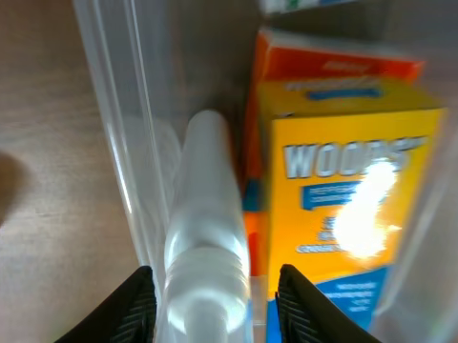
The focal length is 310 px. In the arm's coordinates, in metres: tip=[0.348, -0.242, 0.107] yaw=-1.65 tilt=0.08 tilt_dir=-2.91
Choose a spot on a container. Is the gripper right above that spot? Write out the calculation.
Container: at (168, 48)
Spot straight below the gripper: (214, 133)
Gap right in the picture: about -0.024 m
Gap up in the picture: about 0.050 m
Picture right, in the arm's axes = (cos(yaw), sin(yaw)) = (cos(-1.65), sin(-1.65)) = (-0.079, -0.997)
Picture up, in the arm's axes = (-sin(yaw), cos(yaw)) = (0.997, -0.079)
Move = gap right * picture right + gap up * picture up = -0.024 * (-0.079, -0.997) + 0.050 * (0.997, -0.079) = (0.052, 0.020) m
New position = tip + move = (0.348, -0.242) + (0.052, 0.020) = (0.400, -0.222) m
Distance to move = sqrt(0.052^2 + 0.020^2) = 0.056 m
Lined up (within 0.02 m)? 0.056 >= 0.02, so no
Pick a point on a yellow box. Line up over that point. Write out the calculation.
Yellow box: at (350, 128)
Spot straight below the gripper: (214, 133)
Gap right in the picture: about 0.044 m
Gap up in the picture: about 0.040 m
Picture right, in the arm's axes = (cos(yaw), sin(yaw)) = (cos(-1.65), sin(-1.65)) = (-0.079, -0.997)
Picture up, in the arm's axes = (-sin(yaw), cos(yaw)) = (0.997, -0.079)
Move = gap right * picture right + gap up * picture up = 0.044 * (-0.079, -0.997) + 0.040 * (0.997, -0.079) = (0.036, -0.047) m
New position = tip + move = (0.348, -0.242) + (0.036, -0.047) = (0.384, -0.289) m
Distance to move = sqrt(0.036^2 + (-0.047)^2) = 0.059 m
Lined up already (within 0.02 m)? 0.059 >= 0.02, so no
